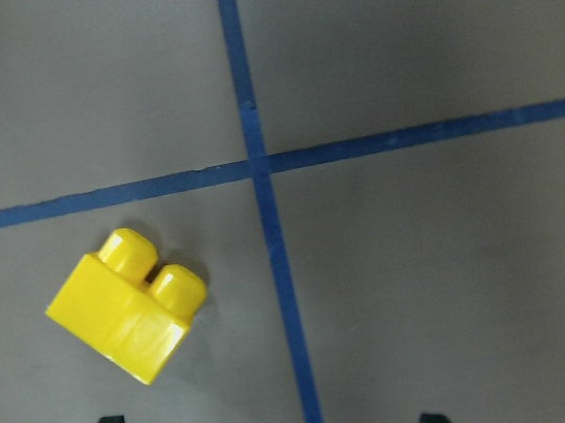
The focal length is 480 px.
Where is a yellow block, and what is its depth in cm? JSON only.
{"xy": [129, 319], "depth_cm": 23.4}
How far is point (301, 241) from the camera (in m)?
0.262
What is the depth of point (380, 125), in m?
0.256
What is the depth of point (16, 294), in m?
0.266
